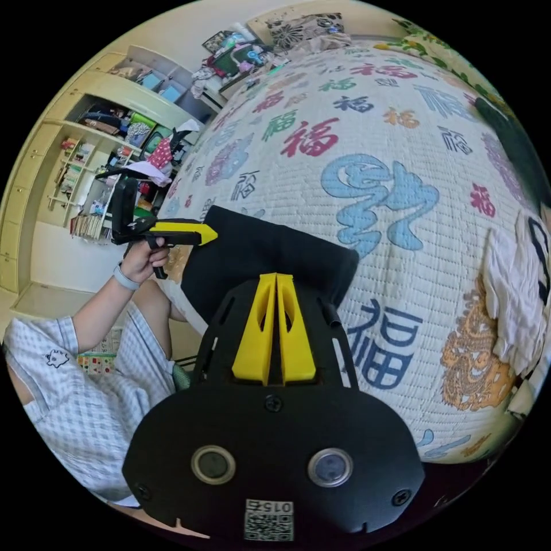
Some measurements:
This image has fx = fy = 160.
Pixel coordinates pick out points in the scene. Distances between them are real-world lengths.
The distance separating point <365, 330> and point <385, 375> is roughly 5cm.
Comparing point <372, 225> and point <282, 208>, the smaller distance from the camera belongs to point <372, 225>.
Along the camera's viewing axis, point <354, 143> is 18cm out.
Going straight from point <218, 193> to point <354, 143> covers 31cm.
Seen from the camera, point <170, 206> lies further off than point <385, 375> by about 43cm.
